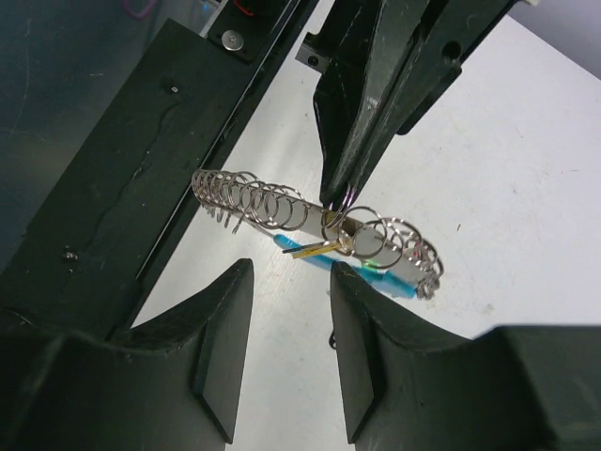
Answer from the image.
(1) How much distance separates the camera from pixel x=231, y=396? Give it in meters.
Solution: I'd say 0.104 m.
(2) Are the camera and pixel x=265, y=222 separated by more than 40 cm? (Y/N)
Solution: N.
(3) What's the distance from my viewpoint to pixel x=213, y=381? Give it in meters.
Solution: About 0.080 m.
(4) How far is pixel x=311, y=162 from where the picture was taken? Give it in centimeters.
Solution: Estimated at 51.6 cm.
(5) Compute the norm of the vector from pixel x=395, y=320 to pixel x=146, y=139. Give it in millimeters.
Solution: Straight line: 457 mm.
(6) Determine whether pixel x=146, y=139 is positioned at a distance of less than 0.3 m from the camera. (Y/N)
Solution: N.
